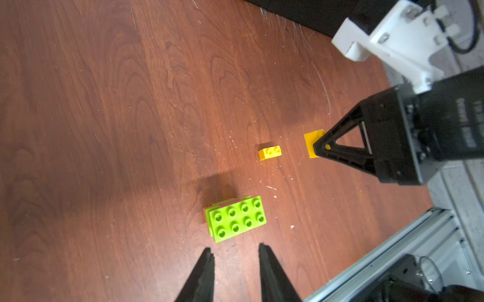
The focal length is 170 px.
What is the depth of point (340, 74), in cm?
39.2
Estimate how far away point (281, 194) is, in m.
0.291
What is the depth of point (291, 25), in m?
0.370
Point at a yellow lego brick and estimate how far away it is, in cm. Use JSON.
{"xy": [271, 152], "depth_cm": 27.6}
